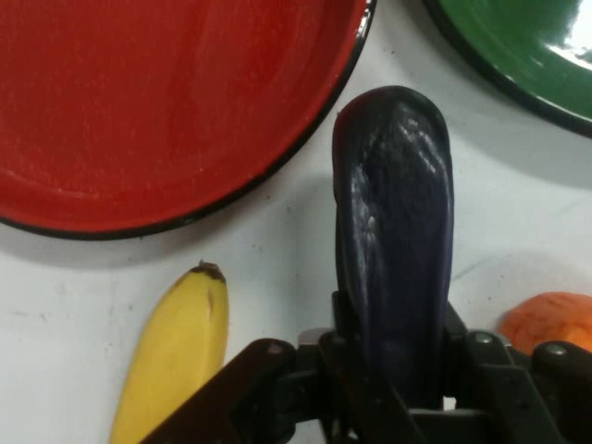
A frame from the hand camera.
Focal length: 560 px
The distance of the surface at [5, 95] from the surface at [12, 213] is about 0.070 metres.
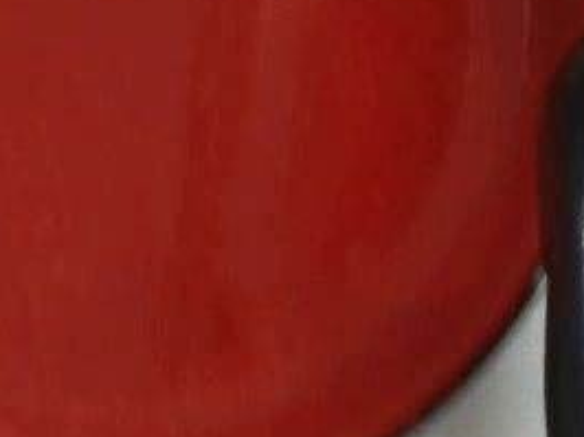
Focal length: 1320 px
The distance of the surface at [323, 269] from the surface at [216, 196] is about 0.031 metres.
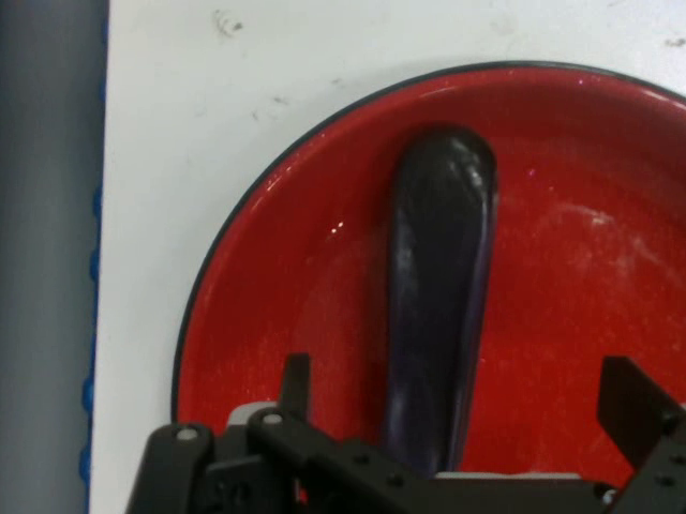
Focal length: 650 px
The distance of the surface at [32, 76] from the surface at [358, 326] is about 0.208 metres.
